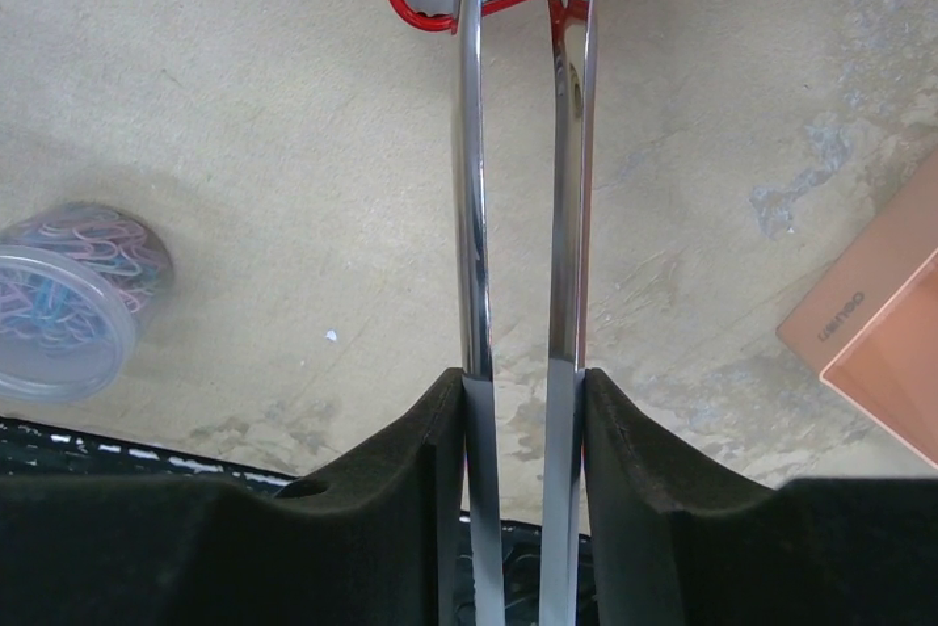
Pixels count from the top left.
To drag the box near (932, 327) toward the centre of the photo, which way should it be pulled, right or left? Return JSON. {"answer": "left"}
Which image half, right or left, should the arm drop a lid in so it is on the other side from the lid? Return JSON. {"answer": "right"}
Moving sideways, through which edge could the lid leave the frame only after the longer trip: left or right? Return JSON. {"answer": "right"}
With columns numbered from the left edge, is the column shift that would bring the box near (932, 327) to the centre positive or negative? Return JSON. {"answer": "negative"}
